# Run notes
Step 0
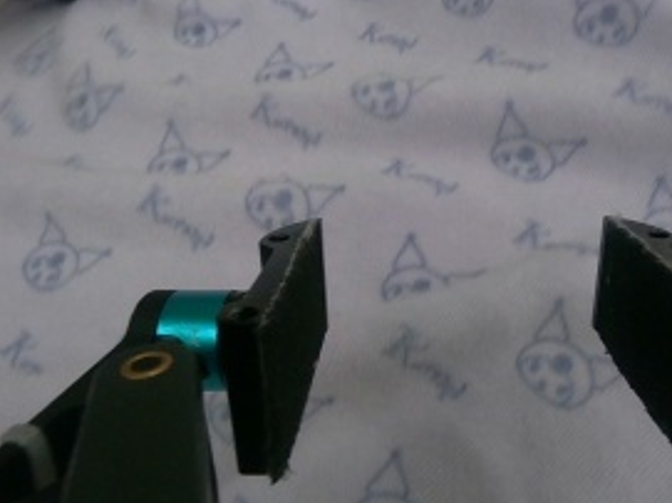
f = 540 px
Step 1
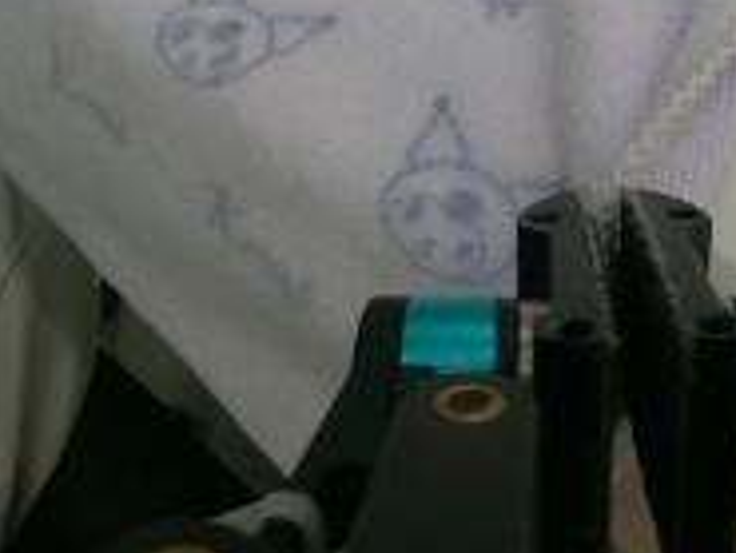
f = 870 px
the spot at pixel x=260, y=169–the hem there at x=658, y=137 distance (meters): 0.059
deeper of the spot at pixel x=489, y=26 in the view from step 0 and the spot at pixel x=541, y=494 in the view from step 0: spot at pixel x=489, y=26 in the view from step 0
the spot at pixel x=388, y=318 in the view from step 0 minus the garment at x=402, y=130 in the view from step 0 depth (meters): -0.034
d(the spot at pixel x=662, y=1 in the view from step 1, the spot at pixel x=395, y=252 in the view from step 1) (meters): 0.058
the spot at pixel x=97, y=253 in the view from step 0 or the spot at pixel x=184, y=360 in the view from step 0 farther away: spot at pixel x=97, y=253 in the view from step 0
